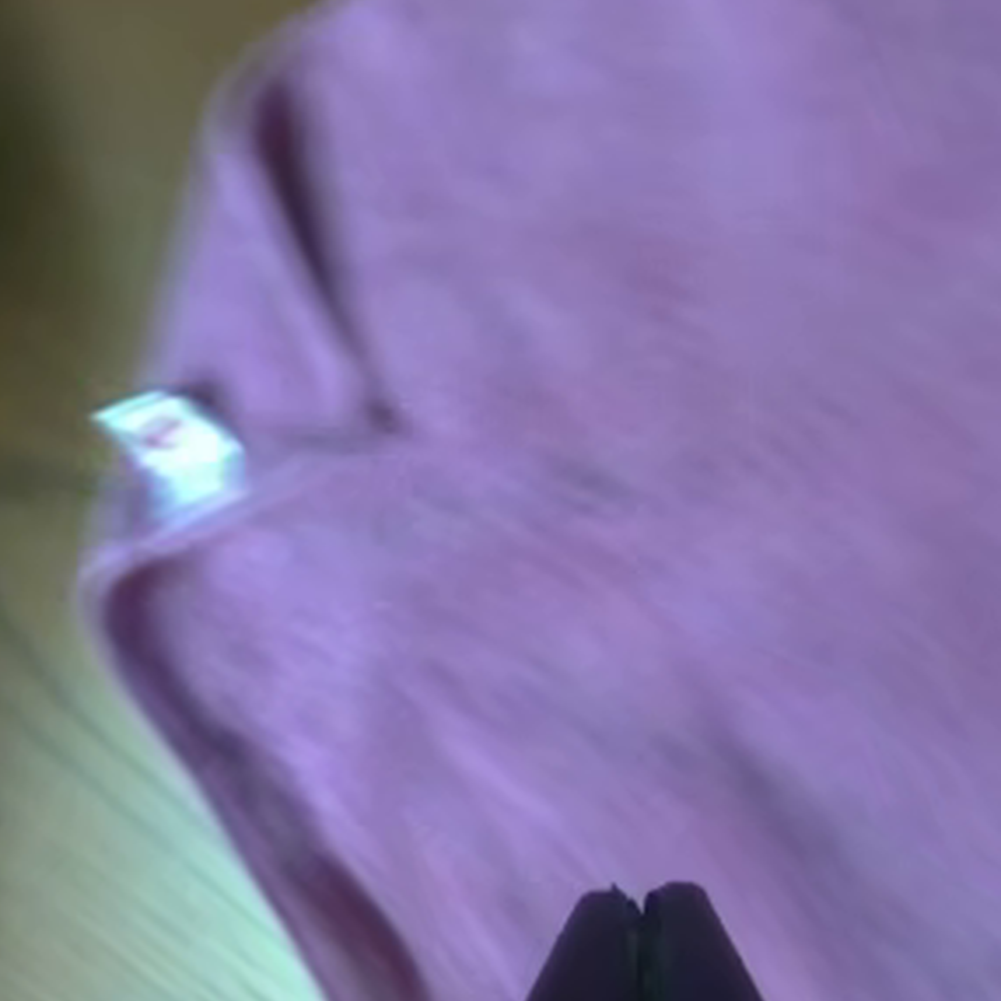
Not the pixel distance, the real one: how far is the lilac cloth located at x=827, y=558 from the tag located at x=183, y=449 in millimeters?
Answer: 167 millimetres
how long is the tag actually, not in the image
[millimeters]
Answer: 35 millimetres
